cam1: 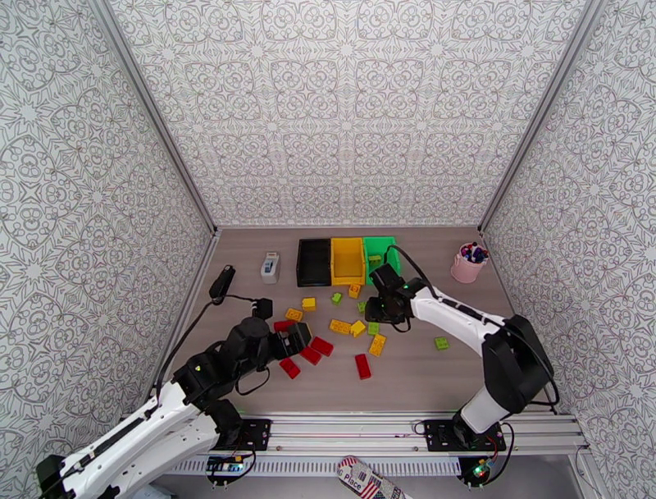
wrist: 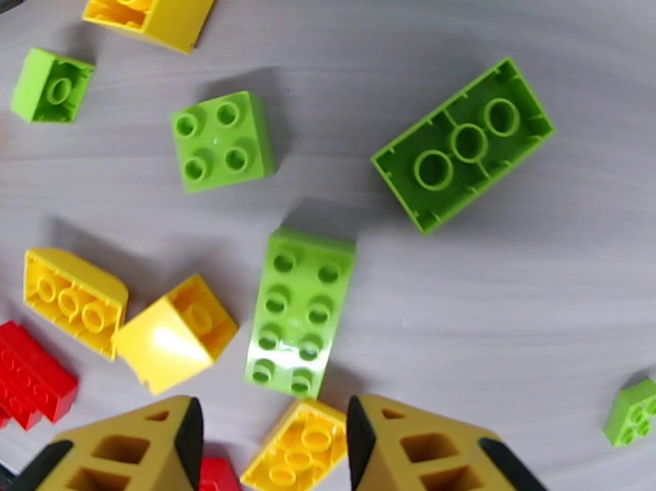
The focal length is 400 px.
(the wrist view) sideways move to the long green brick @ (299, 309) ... right: 0.004 m
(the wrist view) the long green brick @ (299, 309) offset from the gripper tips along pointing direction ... 0.046 m
